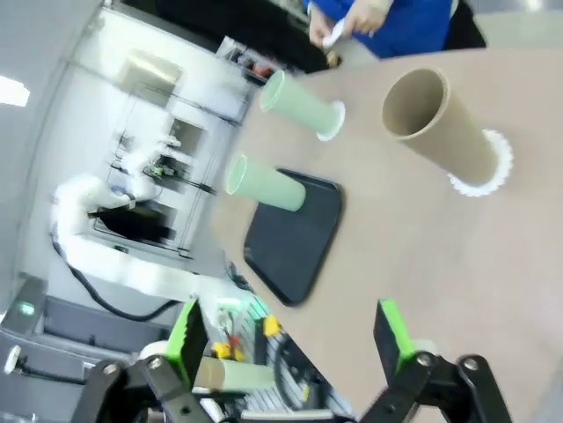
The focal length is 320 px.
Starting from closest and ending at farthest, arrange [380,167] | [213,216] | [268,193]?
[380,167] → [268,193] → [213,216]

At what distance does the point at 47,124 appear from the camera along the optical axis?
11.160 ft

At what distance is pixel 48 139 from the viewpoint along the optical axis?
3.477 m

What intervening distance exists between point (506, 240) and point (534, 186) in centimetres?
7.3

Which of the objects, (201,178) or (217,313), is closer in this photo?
(217,313)

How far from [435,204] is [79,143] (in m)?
4.587

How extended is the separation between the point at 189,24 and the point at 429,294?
2666 millimetres

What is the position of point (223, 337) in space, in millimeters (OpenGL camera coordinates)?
(-212, -411, -1071)

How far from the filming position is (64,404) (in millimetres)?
2366

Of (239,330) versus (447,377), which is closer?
(447,377)

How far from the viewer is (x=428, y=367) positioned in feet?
0.295

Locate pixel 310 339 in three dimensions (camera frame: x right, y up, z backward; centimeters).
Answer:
(4.9, -21.4, -55.3)

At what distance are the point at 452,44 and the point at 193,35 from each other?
14.916ft

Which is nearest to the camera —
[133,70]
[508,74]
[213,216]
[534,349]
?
[534,349]

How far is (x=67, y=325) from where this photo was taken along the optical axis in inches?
164.81

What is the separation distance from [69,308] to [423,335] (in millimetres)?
5356

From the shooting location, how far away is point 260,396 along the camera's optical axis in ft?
2.870

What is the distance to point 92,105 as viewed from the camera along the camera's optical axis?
3.682 meters

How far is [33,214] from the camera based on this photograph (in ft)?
11.686

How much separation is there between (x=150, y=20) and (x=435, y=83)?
4.943 meters

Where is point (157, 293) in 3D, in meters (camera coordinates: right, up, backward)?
(-0.410, -0.234, -0.981)

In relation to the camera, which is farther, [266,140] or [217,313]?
[217,313]

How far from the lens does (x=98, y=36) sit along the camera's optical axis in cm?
346.3
